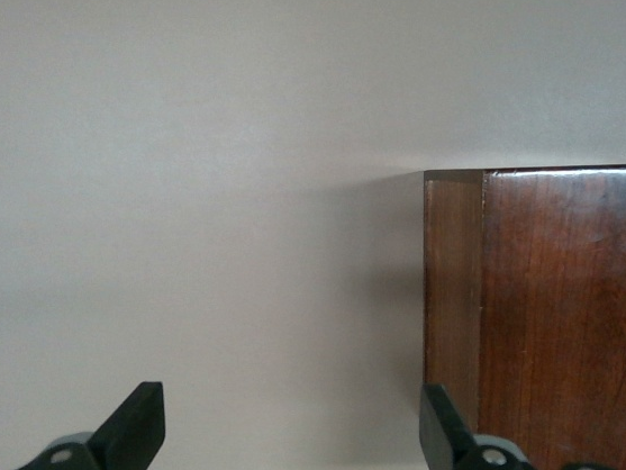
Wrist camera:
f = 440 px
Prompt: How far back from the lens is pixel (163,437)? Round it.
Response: Approximately 15 centimeters.

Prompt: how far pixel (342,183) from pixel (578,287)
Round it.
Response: Approximately 29 centimeters.

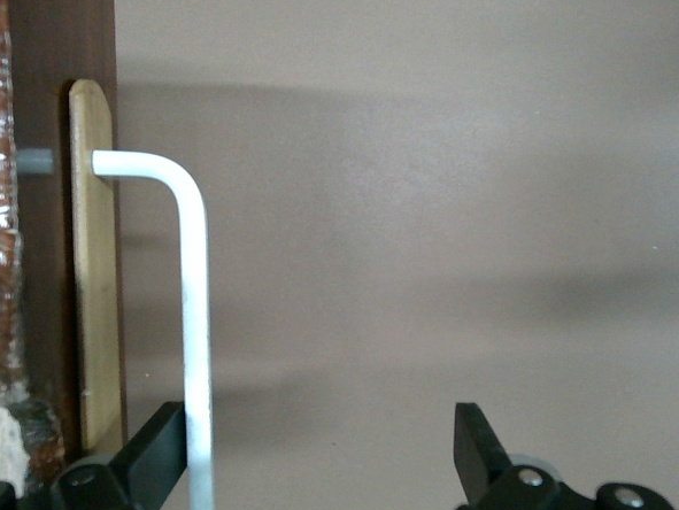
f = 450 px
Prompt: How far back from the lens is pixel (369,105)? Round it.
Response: Approximately 29 centimeters.

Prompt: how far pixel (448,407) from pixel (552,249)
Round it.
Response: Approximately 13 centimeters.

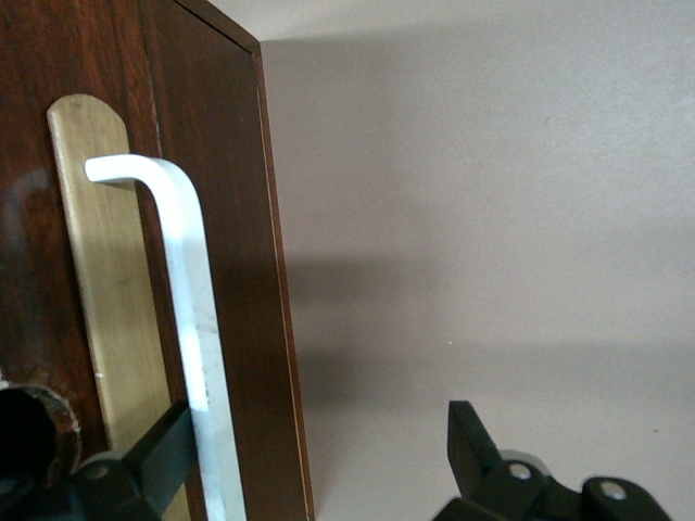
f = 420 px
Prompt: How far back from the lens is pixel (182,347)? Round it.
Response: Approximately 13 centimeters.

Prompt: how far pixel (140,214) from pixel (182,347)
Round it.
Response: Approximately 6 centimeters.

